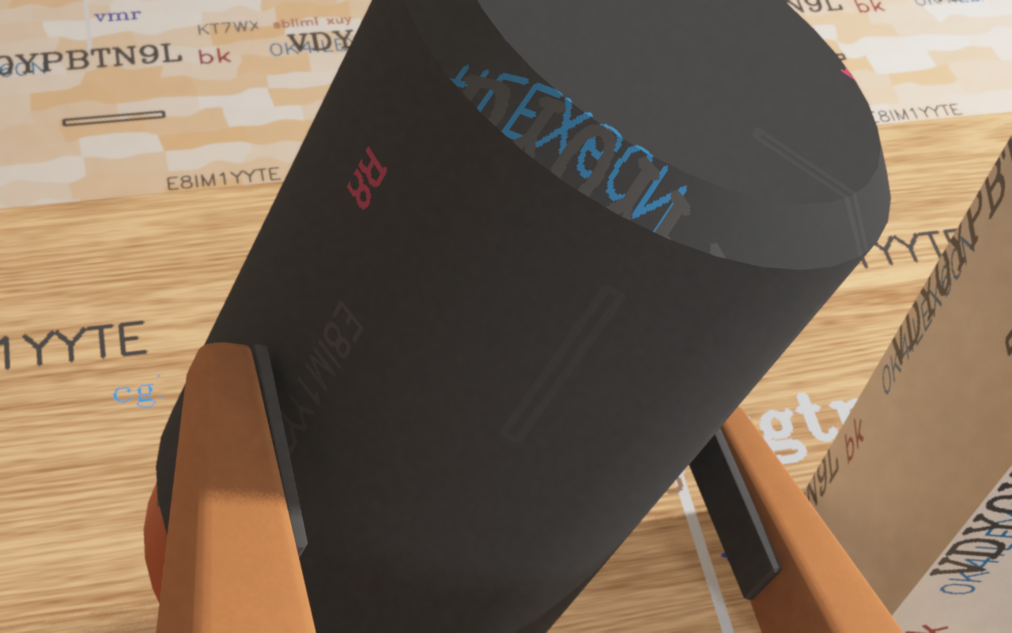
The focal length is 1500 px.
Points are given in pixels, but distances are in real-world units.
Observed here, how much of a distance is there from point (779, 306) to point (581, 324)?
2.7 centimetres

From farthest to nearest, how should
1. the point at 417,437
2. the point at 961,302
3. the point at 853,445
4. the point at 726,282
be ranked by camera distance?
the point at 853,445
the point at 961,302
the point at 417,437
the point at 726,282

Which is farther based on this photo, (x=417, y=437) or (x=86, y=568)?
(x=86, y=568)

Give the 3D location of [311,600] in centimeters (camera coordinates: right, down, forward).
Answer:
(-3.1, 4.5, 23.7)

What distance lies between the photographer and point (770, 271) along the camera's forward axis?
0.19 meters

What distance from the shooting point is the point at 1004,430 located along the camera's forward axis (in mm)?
314

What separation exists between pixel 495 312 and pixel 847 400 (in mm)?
304

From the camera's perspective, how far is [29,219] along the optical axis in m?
0.48

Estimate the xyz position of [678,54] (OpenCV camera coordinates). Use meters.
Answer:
(0.024, -0.036, 0.207)

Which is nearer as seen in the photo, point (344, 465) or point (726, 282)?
point (726, 282)

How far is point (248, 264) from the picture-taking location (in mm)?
238

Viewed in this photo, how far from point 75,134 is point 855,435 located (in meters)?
1.03

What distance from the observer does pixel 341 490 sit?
222 mm

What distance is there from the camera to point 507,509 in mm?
218

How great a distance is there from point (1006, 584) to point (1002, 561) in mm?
13

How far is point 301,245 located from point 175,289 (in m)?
0.27

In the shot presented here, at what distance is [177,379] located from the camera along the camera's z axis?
0.45 metres

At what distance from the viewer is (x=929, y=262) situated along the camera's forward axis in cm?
51.5

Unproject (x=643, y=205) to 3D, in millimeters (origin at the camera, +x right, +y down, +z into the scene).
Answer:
(17, -14, 184)

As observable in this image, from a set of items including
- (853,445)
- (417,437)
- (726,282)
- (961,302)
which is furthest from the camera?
(853,445)

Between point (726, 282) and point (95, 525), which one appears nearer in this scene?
point (726, 282)

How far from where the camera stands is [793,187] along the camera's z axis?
195mm

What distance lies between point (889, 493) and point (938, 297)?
54 mm
